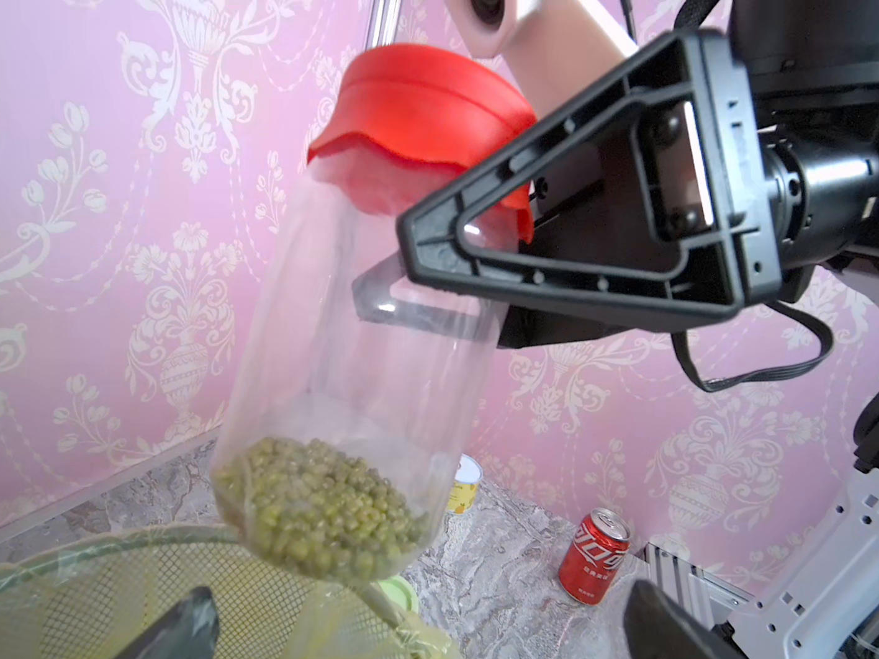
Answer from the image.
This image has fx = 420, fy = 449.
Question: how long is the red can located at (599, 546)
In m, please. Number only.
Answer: 0.125

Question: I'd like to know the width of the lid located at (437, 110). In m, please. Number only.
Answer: 0.028

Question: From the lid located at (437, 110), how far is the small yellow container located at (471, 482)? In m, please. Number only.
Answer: 0.617

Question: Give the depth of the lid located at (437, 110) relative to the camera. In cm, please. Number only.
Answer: 10.5

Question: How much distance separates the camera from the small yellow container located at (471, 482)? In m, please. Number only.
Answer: 0.671

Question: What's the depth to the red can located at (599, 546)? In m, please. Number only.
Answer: 0.554

